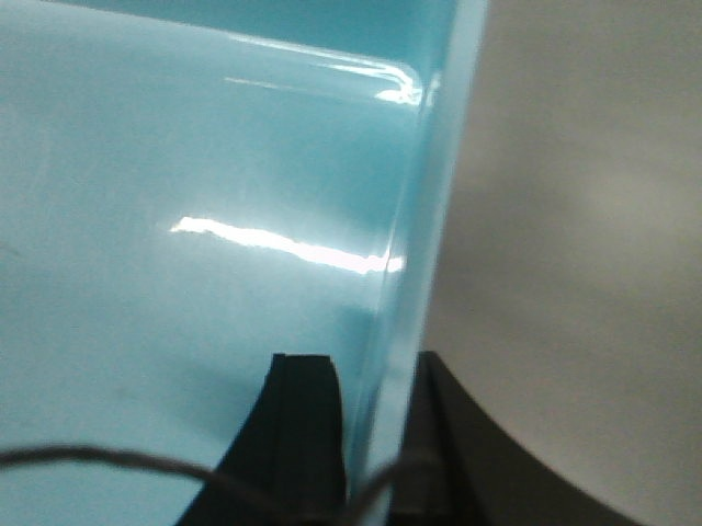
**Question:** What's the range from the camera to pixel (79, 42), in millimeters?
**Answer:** 198 mm

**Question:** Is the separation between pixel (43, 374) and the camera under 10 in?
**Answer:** yes

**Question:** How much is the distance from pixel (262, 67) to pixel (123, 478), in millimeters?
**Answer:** 148 mm

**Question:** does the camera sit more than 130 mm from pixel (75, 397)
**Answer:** yes

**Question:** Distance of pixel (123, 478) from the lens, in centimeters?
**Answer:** 18.6 cm

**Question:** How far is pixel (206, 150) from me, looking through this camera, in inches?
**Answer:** 7.4 in

